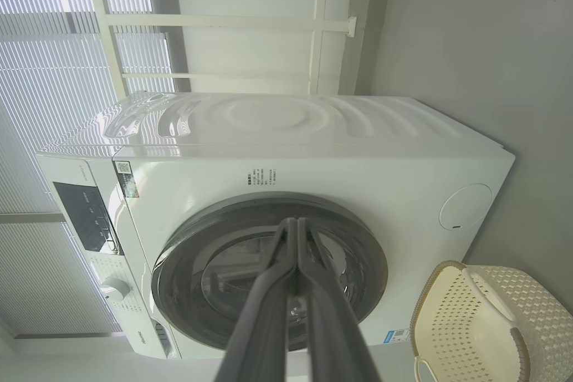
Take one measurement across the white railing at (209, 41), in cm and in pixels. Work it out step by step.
Actual span ≈ 82.6 cm
Edge pixels: (102, 41), (321, 41)
Apparent span = 321 − 102 = 219 px
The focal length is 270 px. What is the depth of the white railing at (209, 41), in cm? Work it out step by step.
Depth = focal length × actual span / apparent span = 270 × 82.6 / 219 = 101.8 cm
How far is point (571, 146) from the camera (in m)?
0.380
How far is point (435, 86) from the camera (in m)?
0.716
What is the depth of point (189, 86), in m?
1.133
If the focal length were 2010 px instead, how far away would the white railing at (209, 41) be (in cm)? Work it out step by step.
Depth = focal length × actual span / apparent span = 2010 × 82.6 / 219 = 758.1 cm
